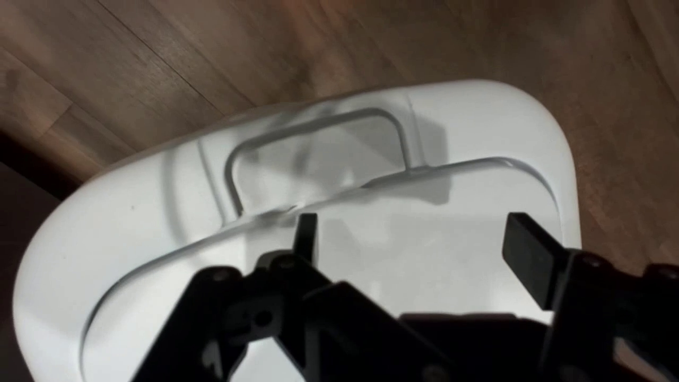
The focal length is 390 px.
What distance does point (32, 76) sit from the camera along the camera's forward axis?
24.79 inches

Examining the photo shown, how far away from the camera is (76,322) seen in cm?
16.8

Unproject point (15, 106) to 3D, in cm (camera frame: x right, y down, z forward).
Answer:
(-53.1, -13.9, 63.4)

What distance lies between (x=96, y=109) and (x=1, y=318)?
0.390 metres

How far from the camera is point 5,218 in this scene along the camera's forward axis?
18.73 inches

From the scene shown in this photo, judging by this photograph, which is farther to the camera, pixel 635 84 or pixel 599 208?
pixel 599 208

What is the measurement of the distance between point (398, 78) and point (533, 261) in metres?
0.679

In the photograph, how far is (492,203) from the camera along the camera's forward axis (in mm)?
209

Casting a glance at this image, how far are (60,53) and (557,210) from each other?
0.746 m

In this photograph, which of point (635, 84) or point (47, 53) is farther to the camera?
point (635, 84)

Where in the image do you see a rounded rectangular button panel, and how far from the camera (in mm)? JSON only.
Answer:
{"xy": [318, 158], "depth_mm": 183}

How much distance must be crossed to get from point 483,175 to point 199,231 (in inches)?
5.66

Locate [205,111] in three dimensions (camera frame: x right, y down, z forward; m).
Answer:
(-0.247, -0.146, 0.706)

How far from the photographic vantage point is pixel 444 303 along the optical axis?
0.217 meters

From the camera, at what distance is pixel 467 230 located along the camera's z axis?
208 mm

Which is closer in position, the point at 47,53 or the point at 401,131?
the point at 401,131

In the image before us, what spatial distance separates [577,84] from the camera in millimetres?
893

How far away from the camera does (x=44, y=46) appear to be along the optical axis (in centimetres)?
62.3
